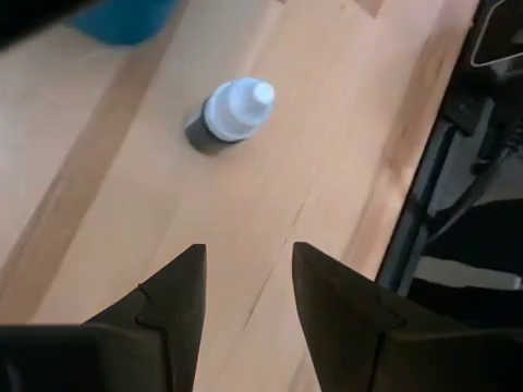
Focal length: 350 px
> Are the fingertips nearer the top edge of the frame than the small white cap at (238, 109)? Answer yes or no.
no
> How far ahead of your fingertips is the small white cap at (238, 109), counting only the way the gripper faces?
0.9 cm
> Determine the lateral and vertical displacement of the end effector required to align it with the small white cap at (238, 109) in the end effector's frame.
left: 0.5 cm, up: 4.5 cm
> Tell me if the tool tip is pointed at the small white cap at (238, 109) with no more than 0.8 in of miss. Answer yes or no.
no
